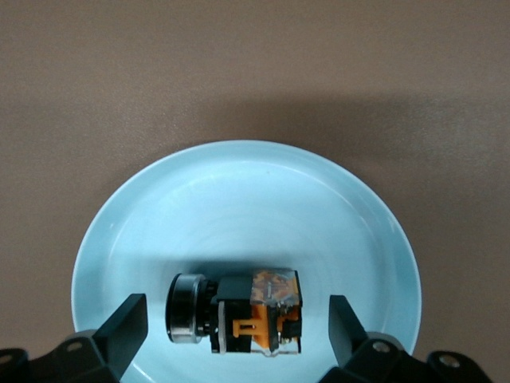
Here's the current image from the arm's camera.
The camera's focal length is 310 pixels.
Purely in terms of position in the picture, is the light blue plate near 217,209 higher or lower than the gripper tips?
The light blue plate near 217,209 is higher in the picture.
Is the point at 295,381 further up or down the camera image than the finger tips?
The point at 295,381 is further down in the camera image.
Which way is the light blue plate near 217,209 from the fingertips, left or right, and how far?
Close to 1.1 cm left.
